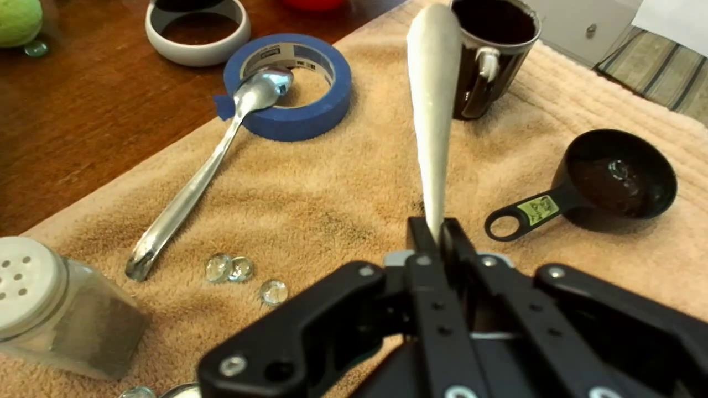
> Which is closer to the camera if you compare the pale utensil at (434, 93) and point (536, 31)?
the pale utensil at (434, 93)
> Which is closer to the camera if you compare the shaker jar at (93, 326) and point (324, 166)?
the shaker jar at (93, 326)
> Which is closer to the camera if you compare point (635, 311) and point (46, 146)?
point (635, 311)
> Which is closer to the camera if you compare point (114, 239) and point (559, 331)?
point (559, 331)
